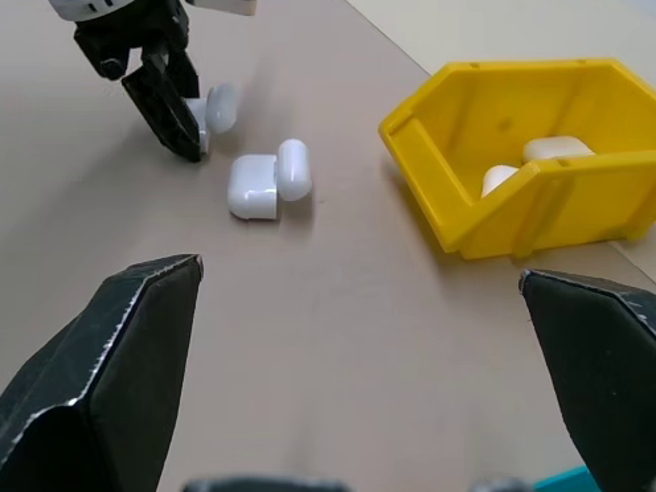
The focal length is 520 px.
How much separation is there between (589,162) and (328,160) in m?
0.17

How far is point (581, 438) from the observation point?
0.08 meters

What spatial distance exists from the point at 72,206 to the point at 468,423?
25.0cm

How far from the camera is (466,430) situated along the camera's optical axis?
22.7 centimetres

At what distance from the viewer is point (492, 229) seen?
292 millimetres

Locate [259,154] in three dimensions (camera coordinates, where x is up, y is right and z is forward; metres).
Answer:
(0.064, -0.047, 0.363)

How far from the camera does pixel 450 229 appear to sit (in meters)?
0.29

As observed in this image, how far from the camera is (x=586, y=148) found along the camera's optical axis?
1.202 ft

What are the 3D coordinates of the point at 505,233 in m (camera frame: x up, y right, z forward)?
(0.007, 0.101, 0.297)

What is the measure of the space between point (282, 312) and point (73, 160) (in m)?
0.18

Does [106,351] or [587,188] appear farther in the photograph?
[587,188]

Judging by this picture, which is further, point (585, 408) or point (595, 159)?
point (595, 159)

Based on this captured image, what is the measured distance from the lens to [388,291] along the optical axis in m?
0.28

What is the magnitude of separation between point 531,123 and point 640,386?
341mm

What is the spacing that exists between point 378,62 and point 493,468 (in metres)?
0.39

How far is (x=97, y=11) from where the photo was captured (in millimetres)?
282

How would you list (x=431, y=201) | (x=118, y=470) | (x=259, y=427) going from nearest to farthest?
(x=118, y=470)
(x=259, y=427)
(x=431, y=201)

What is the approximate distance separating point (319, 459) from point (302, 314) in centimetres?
7.6

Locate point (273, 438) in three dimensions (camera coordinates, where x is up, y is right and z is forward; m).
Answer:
(-0.080, -0.023, 0.216)

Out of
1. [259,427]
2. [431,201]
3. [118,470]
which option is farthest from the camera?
[431,201]

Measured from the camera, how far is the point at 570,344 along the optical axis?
8.5 cm

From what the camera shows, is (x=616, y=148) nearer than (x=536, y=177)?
No

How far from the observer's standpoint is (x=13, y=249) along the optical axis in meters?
0.28
